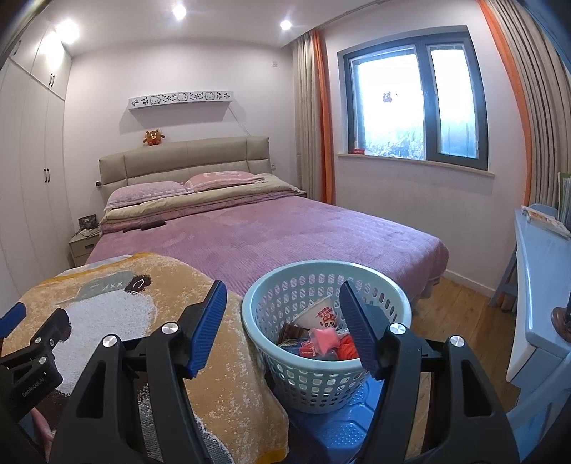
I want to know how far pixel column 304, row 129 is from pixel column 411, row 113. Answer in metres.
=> 1.36
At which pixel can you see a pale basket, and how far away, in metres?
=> column 314, row 378, 0.24 m
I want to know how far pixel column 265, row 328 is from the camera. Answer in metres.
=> 0.38
